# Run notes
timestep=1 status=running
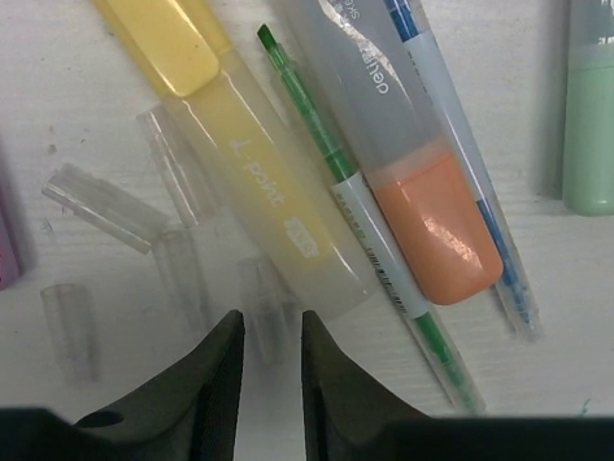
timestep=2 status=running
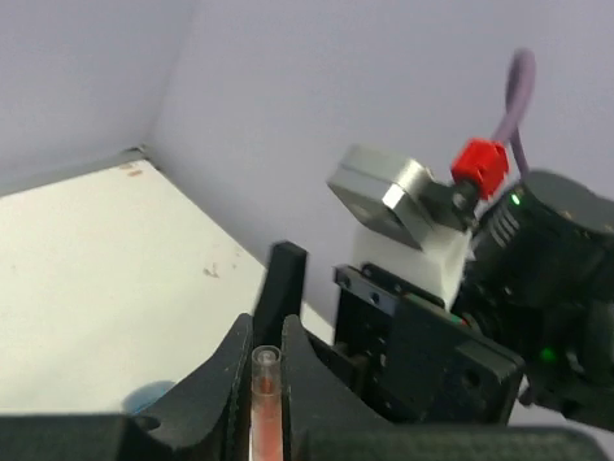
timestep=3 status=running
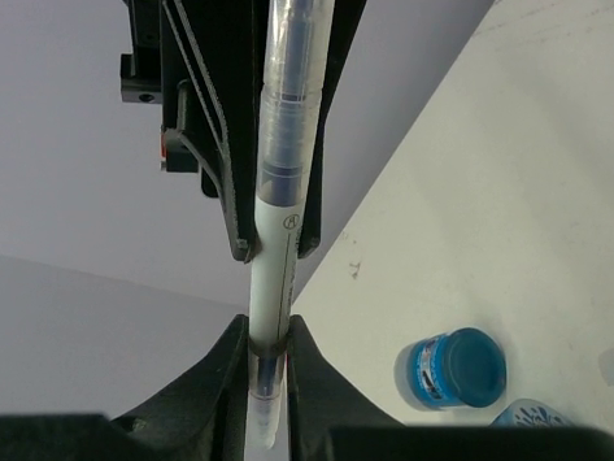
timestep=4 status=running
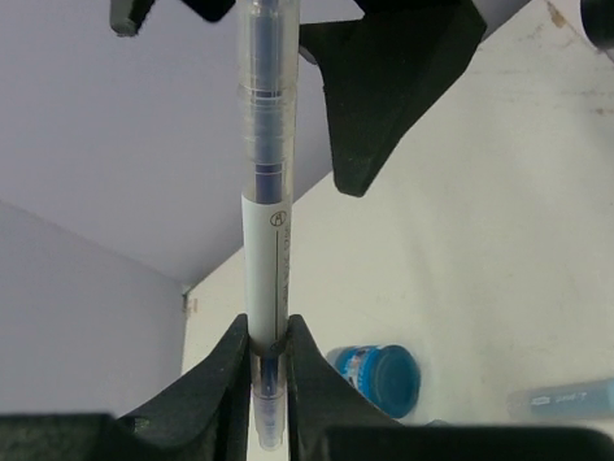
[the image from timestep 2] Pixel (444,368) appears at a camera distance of 21.2 cm.
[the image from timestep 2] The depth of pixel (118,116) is 83.6 cm.
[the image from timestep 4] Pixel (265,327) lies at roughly 11.9 cm from the camera.
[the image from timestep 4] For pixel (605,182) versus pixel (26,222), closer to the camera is pixel (605,182).
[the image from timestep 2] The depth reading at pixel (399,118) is 71.7 cm.
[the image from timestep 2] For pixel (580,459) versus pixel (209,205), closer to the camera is pixel (580,459).
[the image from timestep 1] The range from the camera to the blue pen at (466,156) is 14.6 cm.
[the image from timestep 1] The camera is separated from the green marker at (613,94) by 13.5 cm.
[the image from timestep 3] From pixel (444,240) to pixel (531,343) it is 16.8 cm.
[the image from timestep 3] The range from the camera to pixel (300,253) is 10.7 cm.
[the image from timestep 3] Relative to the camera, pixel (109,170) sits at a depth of 74.2 cm.
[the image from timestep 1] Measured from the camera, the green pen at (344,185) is 14.2 cm away.
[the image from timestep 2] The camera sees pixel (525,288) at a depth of 26.1 cm.
